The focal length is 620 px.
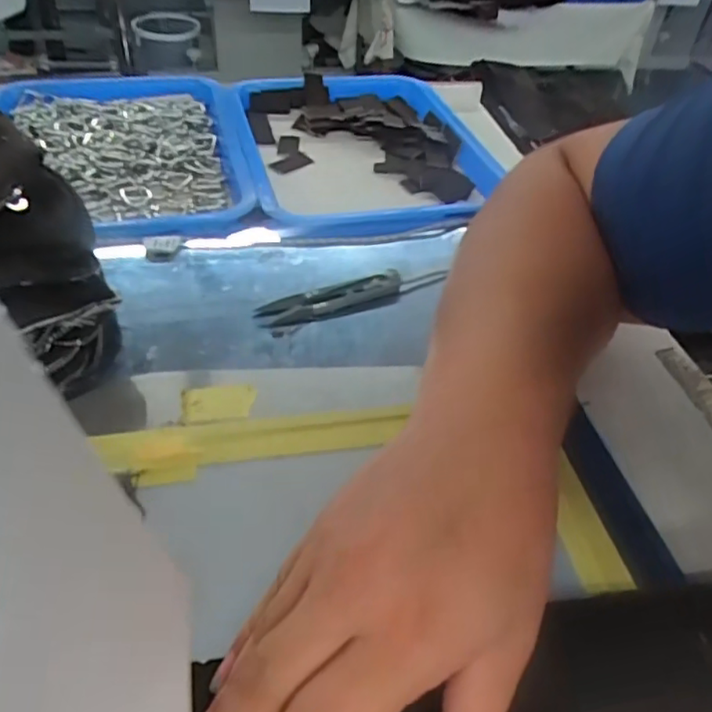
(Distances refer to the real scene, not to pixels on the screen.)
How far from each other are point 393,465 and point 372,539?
0.121ft

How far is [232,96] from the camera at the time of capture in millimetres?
623

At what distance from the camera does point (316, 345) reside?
1.281 feet

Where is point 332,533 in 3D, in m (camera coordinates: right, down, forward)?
(-0.008, 0.064, 0.221)

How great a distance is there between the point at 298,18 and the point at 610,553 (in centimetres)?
247.7

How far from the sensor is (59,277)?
0.325 m

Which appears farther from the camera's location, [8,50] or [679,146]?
[8,50]

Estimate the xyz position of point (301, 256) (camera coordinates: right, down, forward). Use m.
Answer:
(-0.040, -0.073, 0.451)

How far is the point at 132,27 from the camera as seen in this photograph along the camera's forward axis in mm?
2265

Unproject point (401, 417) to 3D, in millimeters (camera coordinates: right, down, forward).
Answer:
(26, 35, 348)

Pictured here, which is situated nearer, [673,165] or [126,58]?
[673,165]

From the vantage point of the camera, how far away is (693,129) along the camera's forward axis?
29.8 cm

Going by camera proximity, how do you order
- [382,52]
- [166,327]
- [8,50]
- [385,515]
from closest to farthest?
[385,515] → [166,327] → [382,52] → [8,50]

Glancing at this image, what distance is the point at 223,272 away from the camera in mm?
432

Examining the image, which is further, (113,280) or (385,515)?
(113,280)

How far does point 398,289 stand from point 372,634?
0.273 m

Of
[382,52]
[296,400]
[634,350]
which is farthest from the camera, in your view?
[382,52]

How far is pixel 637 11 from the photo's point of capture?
203.5cm

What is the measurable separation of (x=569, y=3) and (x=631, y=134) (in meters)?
1.932

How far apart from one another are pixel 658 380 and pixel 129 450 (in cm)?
34.3

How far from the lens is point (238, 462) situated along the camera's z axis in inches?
12.61

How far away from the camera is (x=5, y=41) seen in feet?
7.380

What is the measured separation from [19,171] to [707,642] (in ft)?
1.284
